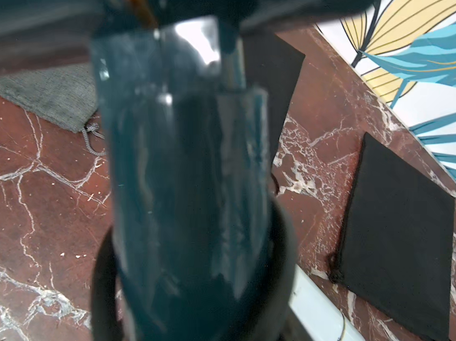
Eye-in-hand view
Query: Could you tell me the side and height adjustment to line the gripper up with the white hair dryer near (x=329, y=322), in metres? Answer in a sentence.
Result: Centering the claw on the white hair dryer near (x=329, y=322) means moving it 0.130 metres to the right and 0.198 metres down.
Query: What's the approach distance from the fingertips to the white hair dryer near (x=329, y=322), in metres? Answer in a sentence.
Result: Along the tool axis, the white hair dryer near (x=329, y=322) sits beyond the tool tip by 0.132 metres.
